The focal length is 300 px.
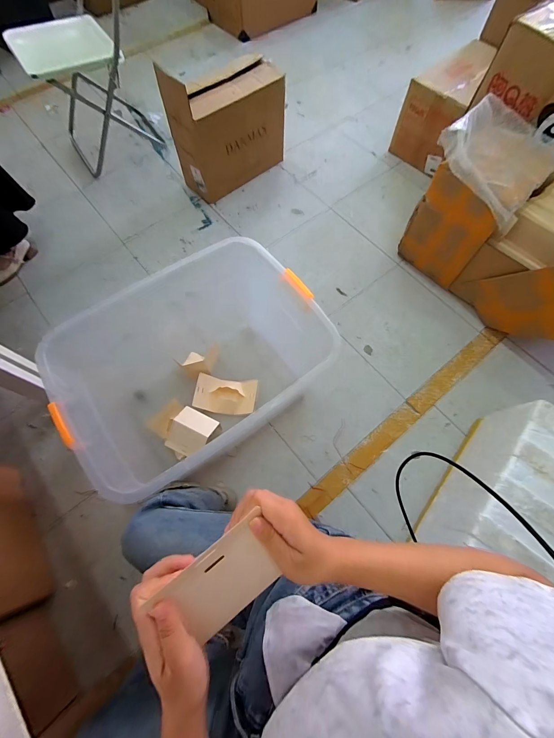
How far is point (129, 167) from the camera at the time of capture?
1586 mm

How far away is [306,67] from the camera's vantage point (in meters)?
1.962

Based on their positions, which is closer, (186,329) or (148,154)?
(186,329)

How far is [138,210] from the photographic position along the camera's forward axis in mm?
1476

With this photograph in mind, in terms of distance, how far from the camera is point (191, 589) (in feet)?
0.898

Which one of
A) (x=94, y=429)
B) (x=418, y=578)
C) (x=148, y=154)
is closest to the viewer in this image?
(x=418, y=578)

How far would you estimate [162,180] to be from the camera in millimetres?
1527

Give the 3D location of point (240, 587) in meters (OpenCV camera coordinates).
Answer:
(-0.036, 0.213, 0.295)

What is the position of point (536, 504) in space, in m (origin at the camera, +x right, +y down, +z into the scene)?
(0.627, 0.329, 0.731)

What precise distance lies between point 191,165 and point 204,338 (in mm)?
801

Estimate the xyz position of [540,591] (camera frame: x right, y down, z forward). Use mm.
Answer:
(206, 175, 237)

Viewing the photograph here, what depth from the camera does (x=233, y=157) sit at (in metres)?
1.372

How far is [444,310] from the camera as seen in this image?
126.0 cm

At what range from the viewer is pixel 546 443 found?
0.782 metres

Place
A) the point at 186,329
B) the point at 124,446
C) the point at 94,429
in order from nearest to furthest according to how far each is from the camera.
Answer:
1. the point at 94,429
2. the point at 124,446
3. the point at 186,329

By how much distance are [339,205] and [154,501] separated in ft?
4.947

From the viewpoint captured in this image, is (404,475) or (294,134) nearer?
(404,475)

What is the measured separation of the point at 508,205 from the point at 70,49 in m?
1.803

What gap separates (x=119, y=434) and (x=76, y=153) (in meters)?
1.639

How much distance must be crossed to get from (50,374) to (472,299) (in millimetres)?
1470

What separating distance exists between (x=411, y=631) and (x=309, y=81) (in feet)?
8.557

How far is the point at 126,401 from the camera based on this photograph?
1.026 m

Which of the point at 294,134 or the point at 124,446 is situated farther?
the point at 294,134
